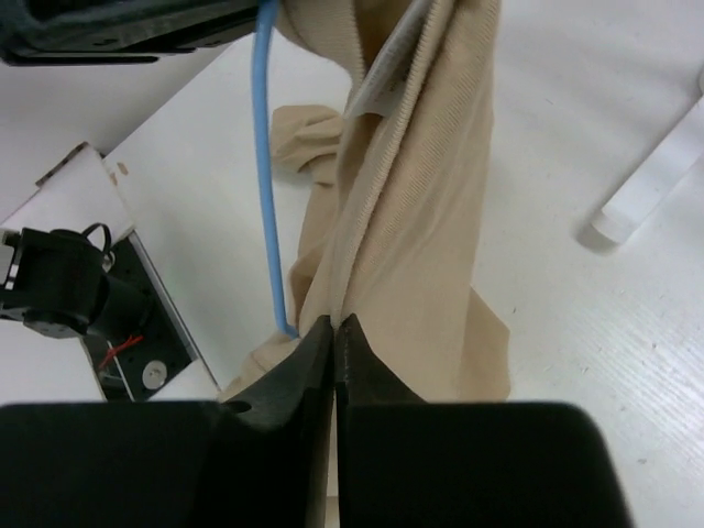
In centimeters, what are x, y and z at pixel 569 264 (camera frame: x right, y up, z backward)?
(17.9, 0.2, -36.0)

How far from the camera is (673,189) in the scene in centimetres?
35.3

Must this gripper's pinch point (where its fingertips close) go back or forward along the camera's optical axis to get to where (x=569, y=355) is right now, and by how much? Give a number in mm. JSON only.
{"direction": "forward", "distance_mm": 188}

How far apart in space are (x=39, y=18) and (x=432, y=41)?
0.085m

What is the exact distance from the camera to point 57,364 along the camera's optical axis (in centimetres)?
51.0

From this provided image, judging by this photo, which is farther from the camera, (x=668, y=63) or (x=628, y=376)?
(x=668, y=63)

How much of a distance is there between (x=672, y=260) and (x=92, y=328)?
20.46 inches

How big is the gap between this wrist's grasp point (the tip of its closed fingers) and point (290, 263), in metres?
0.308

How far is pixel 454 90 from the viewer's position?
119mm

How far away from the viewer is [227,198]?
0.511 m

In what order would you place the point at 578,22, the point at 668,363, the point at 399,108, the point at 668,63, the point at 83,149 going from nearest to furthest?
the point at 399,108 → the point at 668,363 → the point at 668,63 → the point at 578,22 → the point at 83,149

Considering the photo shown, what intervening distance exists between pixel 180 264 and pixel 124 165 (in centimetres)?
20.6

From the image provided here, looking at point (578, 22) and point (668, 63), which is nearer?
point (668, 63)

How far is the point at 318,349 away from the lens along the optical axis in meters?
0.109

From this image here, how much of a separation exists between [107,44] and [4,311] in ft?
1.161

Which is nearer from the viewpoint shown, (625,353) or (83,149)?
(625,353)

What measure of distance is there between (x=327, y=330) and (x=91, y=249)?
1.172 feet

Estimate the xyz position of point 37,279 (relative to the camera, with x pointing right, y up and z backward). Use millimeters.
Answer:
(-263, -11, -358)

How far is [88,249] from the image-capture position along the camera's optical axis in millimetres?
393

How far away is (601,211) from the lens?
1.126 feet

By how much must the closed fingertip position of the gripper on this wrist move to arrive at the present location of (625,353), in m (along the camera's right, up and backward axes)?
(0.210, -0.046, -0.176)

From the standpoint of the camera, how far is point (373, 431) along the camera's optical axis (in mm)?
32

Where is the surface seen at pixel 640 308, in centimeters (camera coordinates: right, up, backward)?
(22.2, -3.2, -33.2)

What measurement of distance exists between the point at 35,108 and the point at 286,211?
14.59 inches

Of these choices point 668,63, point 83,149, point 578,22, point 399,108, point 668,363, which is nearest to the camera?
point 399,108

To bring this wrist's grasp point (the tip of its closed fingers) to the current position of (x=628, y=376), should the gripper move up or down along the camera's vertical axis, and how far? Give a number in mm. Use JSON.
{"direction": "down", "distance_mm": 62}

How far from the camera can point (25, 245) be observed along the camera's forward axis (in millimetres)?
358
